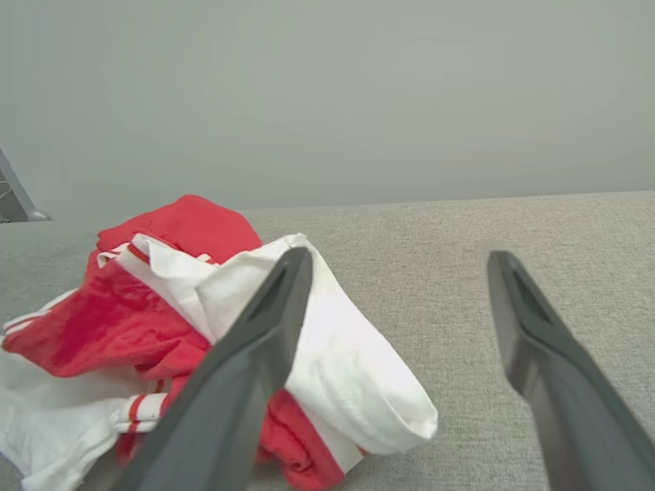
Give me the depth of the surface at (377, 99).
It's about 21.8 in away.
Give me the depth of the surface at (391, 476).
It's about 7.5 in away.
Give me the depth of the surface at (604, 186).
It's about 21.2 in away.
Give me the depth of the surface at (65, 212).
It's about 32.4 in away.
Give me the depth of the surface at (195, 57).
It's about 23.1 in away.
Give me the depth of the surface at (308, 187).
It's about 25.9 in away.
